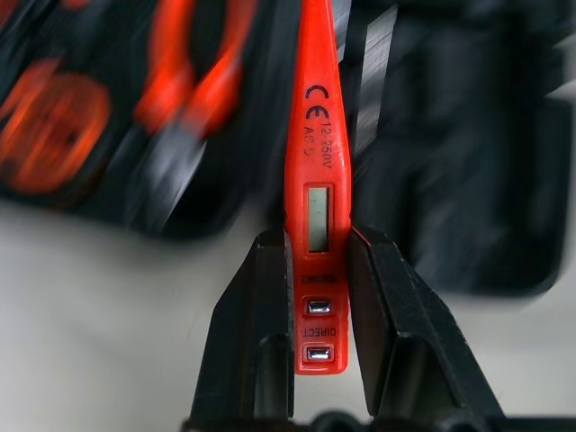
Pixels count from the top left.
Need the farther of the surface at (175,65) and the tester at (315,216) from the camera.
the surface at (175,65)
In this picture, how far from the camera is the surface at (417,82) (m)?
0.169 m
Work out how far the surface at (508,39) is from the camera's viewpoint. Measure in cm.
17.6 cm
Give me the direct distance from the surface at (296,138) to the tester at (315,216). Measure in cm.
2.0 cm
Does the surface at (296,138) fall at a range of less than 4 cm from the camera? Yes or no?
no
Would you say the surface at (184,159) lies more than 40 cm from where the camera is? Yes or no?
no
